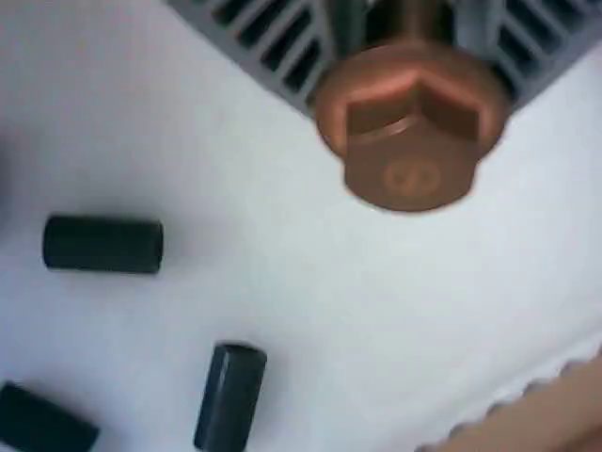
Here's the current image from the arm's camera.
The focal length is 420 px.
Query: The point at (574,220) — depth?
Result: 28.9 cm.
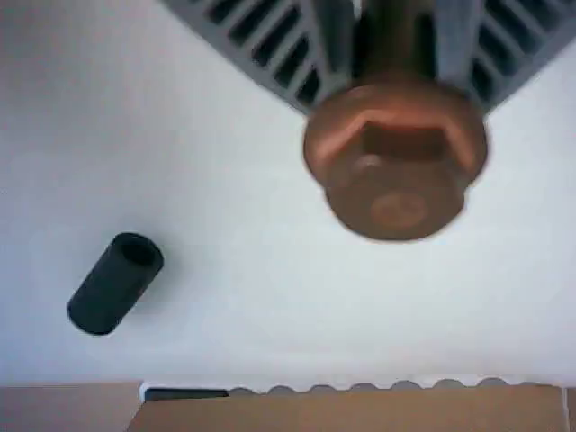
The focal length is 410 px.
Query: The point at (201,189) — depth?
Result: 27.1 cm.
